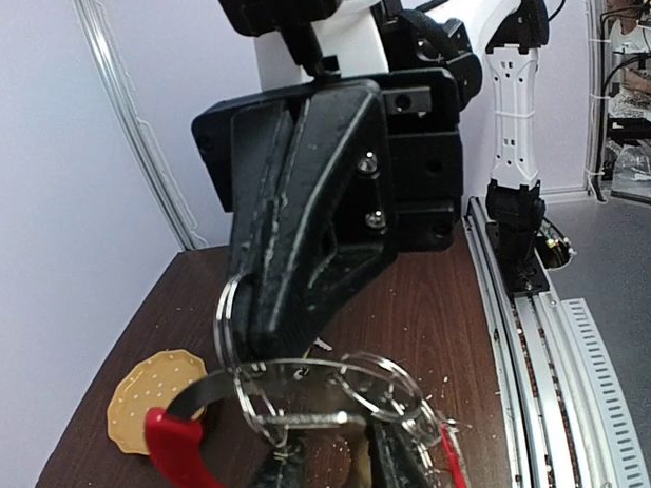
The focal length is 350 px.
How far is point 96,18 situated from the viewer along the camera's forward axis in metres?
0.596

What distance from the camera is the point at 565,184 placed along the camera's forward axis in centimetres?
65.5

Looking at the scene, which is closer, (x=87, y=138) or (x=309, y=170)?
(x=309, y=170)

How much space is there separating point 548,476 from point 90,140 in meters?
0.957

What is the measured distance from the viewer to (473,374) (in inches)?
15.59

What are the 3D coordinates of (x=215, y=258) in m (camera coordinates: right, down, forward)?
(-0.257, 0.033, 0.804)

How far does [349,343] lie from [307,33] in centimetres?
45.1

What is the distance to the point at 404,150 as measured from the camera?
0.396 ft

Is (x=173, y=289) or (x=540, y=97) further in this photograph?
(x=173, y=289)

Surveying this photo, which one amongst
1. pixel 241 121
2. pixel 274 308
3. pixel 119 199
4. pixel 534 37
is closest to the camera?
pixel 274 308

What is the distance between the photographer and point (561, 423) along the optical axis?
30.1cm

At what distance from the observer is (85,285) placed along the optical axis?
1.960ft

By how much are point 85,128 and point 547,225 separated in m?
0.951

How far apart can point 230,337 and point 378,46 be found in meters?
0.110

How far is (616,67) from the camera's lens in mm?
460

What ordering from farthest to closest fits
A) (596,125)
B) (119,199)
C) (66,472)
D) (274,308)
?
1. (119,199)
2. (596,125)
3. (66,472)
4. (274,308)

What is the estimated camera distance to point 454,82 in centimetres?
11.0

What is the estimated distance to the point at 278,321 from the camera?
0.069m

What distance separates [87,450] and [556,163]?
3.413 feet

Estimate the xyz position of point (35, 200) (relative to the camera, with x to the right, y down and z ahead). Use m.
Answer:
(-0.534, -0.085, 0.501)

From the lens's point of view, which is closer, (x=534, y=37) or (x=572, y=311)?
(x=534, y=37)

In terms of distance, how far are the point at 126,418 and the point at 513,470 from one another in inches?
21.25

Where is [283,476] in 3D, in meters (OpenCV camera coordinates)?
(-0.009, 0.049, 0.064)
